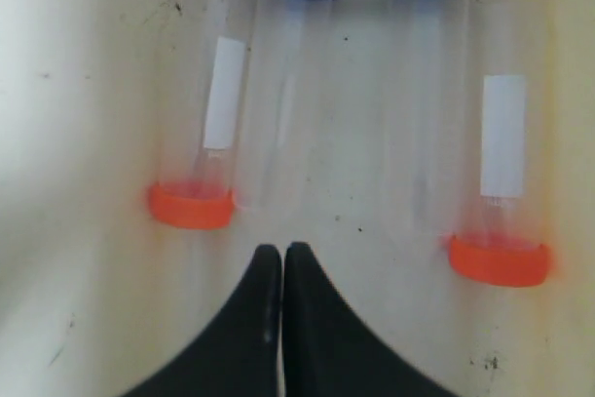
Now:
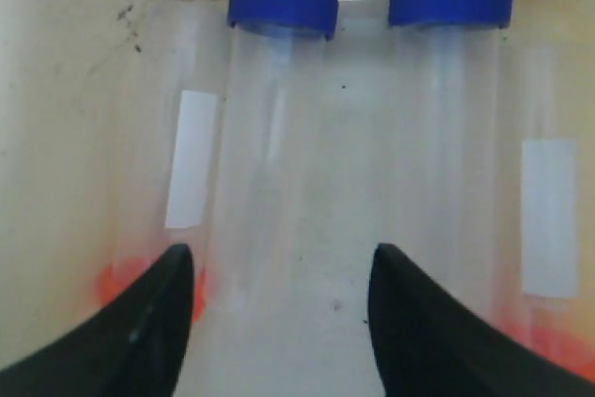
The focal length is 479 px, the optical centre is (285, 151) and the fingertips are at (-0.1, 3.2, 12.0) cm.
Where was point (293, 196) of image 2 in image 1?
[305, 127]
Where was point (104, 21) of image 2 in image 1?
out of view
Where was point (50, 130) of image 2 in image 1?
[114, 68]
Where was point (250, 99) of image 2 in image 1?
[271, 49]
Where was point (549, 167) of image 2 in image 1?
[504, 98]
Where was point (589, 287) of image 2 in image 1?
[533, 188]
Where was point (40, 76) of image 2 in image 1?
[110, 23]
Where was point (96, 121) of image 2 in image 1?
[146, 65]
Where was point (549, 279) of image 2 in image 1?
[502, 183]
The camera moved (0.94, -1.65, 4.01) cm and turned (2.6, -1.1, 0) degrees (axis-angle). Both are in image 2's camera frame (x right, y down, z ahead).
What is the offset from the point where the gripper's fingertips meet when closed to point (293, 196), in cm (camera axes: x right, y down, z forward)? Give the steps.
Same point in image 1: (305, 127)
Lens distortion: small
With the camera's turn undone = (305, 127) rotated by (-2.6, 1.1, 0) degrees = (314, 149)
Shift in y = 149 - 196 = -47 px
Pixels from centre = 149 - 151 = -2 px
Depth = (focal length × move down - pixels from centre × move ahead) / shift = (479 × (-1.65) - (-2) × 4.01) / (-47) = (-790.35 - (-8.02)) / (-47) = -782.33 / (-47) = 16.6 cm
Right of the camera = (x - centre x) × depth / focal length = (293 - 285) × 16.6 / 479 = 0.3 cm
Down from the camera = (y - centre y) × depth / focal length = (196 - 151) × 16.6 / 479 = 1.6 cm
From the fingertips = (right, down, depth) - fingertips = (0.3, 1.6, 16.6) - (-0.1, 3.2, 12.0) = (0.4, -1.6, 4.6) cm
Between the fingers? no
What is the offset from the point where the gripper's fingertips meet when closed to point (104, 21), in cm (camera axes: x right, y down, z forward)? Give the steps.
Same point in image 1: out of view, so can't triangulate
Estimated depth ≈ 14.7 cm
Right of the camera = (x - centre x) × depth / focal length = (104 - 285) × 14.7 / 479 = -5.6 cm
Down from the camera = (y - centre y) × depth / focal length = (21 - 151) × 14.7 / 479 = -4.0 cm
From the fingertips = (right, down, depth) - fingertips = (-5.6, -4.0, 14.7) - (-0.1, 3.2, 12.0) = (-5.5, -7.2, 2.7) cm
Between the fingers? no
